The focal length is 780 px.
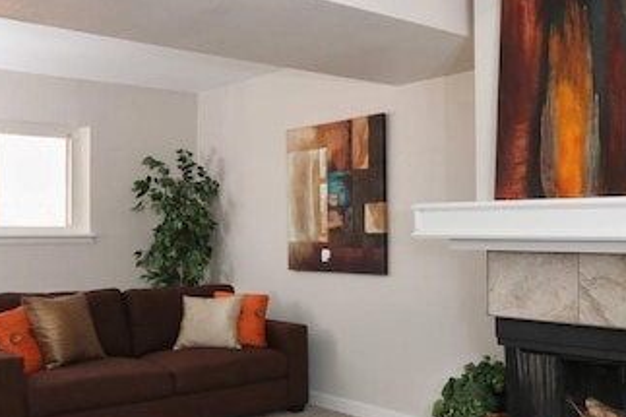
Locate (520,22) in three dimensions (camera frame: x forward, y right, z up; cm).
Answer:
(309, 84, 75)

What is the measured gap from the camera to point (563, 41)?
293 cm

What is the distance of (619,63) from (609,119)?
20 cm

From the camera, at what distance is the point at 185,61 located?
16.9ft

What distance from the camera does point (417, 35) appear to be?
3.41 metres

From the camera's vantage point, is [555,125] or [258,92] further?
[258,92]

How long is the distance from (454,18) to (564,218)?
3.87ft

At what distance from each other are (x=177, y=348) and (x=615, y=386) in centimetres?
293

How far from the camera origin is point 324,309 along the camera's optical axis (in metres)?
5.18

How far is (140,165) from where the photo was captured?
6.07m

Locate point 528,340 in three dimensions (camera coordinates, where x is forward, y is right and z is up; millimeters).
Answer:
(3192, 909, -557)

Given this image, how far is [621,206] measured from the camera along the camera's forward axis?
2.47 m

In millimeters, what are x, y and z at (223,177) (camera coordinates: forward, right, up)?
(6125, -683, 237)

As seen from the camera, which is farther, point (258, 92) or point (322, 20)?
point (258, 92)

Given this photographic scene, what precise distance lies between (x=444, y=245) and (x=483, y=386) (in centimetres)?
90

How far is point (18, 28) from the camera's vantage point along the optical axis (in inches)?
174

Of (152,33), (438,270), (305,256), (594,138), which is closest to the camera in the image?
(594,138)

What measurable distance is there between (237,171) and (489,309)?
306 cm

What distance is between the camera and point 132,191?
6014 mm

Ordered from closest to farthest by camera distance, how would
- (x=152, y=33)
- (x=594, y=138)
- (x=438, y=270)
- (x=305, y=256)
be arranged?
(x=594, y=138) → (x=152, y=33) → (x=438, y=270) → (x=305, y=256)

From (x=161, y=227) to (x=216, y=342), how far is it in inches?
47.1

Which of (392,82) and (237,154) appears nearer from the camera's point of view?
(392,82)

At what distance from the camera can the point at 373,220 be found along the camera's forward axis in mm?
4733
